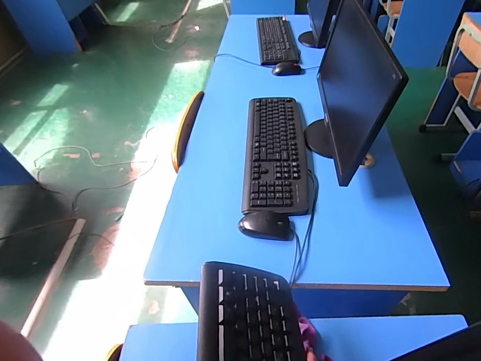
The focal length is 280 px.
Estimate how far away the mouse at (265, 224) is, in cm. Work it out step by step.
Opposite edges: (238, 224), (292, 229)
Actual size ≈ 11.9 cm
Size in the image = sqrt((292 - 238)^2 + (229 - 224)^2) = 54 px
Distance from the camera = focal length * actual size / size in the image = 280 * 11.9 / 54 = 61.7 cm
